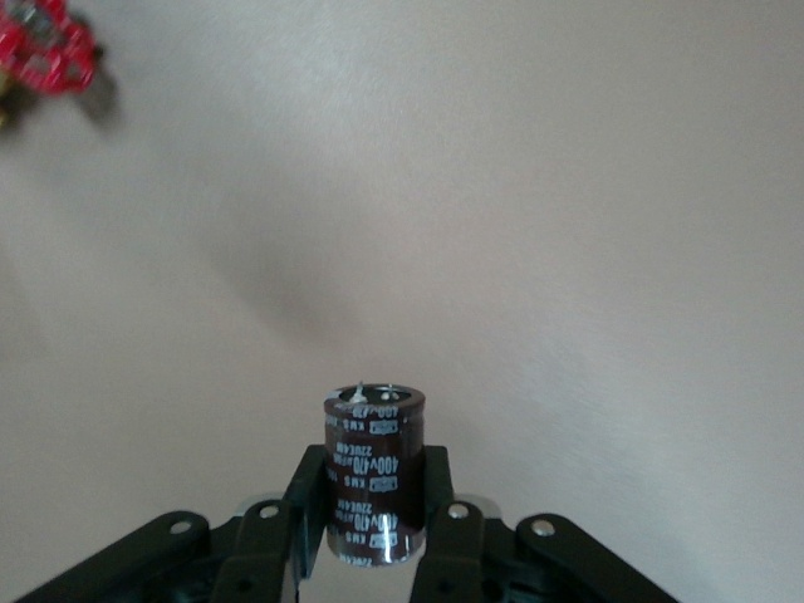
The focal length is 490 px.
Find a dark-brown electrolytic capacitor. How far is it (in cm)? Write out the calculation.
Pixel: (374, 469)
Edges: (374, 383), (374, 565)
Size in pixels = 565 - 383 = 182 px
True size ≈ 5.0 cm
Distance from the camera = focal length * true size / size in pixels = 490 * 5.0 / 182 = 13.5 cm
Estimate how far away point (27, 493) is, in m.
0.260
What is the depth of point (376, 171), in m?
0.231
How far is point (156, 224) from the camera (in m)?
0.235
